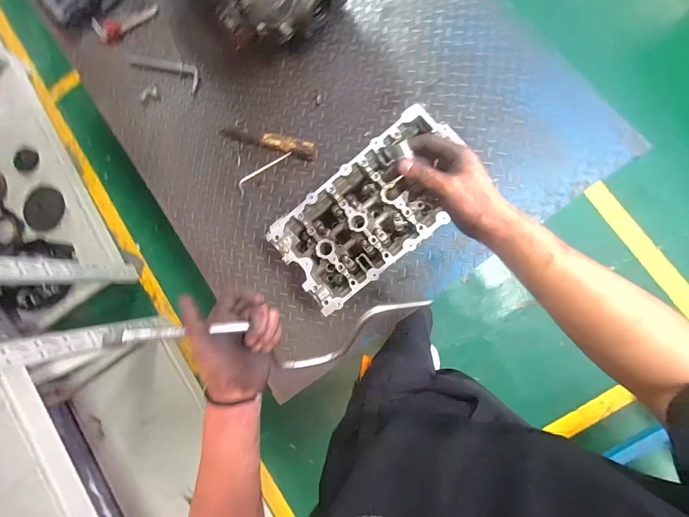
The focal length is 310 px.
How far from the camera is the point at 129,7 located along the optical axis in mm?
986

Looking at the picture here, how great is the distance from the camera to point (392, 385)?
628 mm

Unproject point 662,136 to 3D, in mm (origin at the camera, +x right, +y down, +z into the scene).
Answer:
(1382, -529, 1369)

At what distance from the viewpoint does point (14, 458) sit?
0.89m

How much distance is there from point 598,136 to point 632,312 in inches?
23.41

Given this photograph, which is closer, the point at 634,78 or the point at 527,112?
the point at 527,112

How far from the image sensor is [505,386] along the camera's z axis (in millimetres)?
1363

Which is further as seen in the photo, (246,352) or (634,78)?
(634,78)

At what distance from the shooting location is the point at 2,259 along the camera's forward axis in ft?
3.73

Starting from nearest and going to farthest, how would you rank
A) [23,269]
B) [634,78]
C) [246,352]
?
[246,352] < [23,269] < [634,78]

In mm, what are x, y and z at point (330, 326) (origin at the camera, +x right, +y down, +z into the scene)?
(-36, 174, 798)

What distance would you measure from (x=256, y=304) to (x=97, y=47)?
3.817ft

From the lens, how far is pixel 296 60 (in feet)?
2.90

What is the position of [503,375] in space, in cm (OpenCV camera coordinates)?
(68.7, 50.7, 136.1)

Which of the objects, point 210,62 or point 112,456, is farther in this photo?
point 112,456

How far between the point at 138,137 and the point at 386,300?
88.4 cm

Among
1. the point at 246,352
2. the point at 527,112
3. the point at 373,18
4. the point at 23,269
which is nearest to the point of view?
the point at 246,352

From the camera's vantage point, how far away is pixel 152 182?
92.9 centimetres

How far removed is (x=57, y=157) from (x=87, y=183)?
9.60 inches

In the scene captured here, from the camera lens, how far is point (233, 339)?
13.93 inches

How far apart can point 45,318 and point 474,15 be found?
2216mm

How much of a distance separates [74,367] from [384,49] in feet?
5.95

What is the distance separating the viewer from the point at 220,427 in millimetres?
345
